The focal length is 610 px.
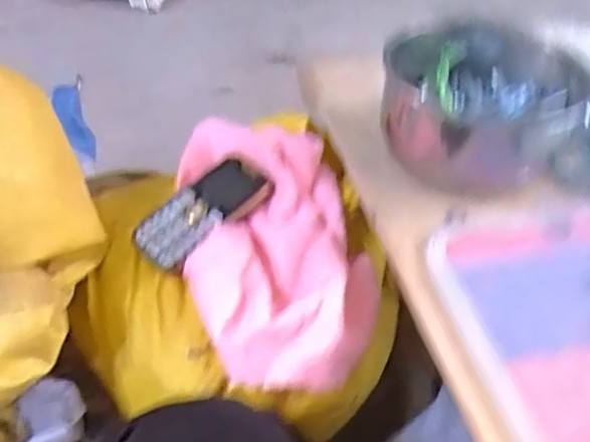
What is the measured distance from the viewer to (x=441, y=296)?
42.6 cm

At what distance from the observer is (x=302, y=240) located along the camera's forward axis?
1.743 ft

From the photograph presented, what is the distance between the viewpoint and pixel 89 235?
486 mm

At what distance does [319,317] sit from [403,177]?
150mm

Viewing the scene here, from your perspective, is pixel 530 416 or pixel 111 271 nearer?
pixel 530 416

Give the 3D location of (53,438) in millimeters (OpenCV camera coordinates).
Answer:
(-201, 182, 510)

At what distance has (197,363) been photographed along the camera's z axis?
0.476 m

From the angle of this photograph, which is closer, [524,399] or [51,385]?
[524,399]

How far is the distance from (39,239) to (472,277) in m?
0.322

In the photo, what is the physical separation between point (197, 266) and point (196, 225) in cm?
3.7

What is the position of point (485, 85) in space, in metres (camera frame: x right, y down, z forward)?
(0.176, -0.125, 0.563)

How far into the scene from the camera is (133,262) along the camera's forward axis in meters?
0.516

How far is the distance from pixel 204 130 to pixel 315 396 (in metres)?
0.269

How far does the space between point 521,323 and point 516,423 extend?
7.6 cm

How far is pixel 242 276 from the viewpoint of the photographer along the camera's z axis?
19.65 inches

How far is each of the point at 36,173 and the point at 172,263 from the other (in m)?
0.125

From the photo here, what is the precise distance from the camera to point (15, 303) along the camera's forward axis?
44.7 centimetres

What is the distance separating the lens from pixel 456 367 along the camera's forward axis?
38.5 centimetres

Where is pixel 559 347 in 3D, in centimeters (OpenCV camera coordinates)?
(17.4, 8.3, 40.1)

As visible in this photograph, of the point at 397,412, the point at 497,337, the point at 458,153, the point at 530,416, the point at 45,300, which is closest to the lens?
the point at 530,416

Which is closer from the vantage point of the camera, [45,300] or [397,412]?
[45,300]

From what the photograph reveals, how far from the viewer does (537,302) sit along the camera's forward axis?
1.400 feet

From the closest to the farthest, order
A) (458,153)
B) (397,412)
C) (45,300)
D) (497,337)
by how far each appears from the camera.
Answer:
(497,337) < (45,300) < (458,153) < (397,412)
